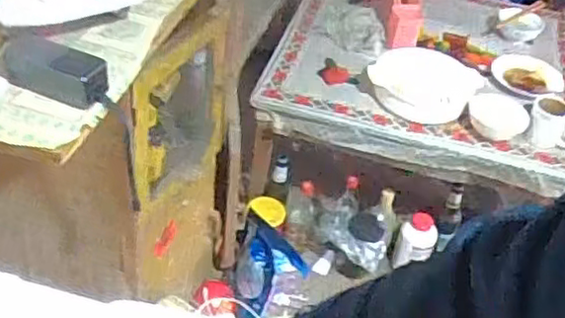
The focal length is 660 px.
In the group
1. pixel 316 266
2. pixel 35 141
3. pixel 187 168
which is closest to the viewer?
pixel 35 141

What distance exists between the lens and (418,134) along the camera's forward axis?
1567 millimetres

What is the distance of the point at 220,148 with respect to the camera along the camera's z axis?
4.463 ft

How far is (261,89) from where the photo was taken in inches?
63.10

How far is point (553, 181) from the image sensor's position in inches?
60.01

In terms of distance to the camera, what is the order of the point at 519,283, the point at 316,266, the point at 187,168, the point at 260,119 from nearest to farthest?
the point at 519,283 → the point at 187,168 → the point at 260,119 → the point at 316,266

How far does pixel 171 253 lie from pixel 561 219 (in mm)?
1084

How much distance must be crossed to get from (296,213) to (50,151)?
1.112 meters

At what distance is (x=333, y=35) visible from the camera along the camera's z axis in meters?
1.787

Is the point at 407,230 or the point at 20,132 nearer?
the point at 20,132

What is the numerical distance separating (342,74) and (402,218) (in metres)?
0.460

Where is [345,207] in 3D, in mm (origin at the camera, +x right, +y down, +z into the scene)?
(169, 132, 1813)

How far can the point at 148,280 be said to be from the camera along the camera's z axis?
1344 millimetres

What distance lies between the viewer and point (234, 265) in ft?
5.353

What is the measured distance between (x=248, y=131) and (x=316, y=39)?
1.183ft

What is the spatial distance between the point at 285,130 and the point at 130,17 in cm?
67.9

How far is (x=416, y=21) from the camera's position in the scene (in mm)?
1825

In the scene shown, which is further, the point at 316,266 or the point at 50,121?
the point at 316,266

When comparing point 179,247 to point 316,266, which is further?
point 316,266

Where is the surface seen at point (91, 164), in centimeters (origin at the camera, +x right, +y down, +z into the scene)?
(-30.6, 0.9, 105.2)

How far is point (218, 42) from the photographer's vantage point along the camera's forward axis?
1.229 metres

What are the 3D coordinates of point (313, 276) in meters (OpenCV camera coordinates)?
(0.084, 0.317, 1.830)

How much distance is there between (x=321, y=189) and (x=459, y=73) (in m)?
0.464
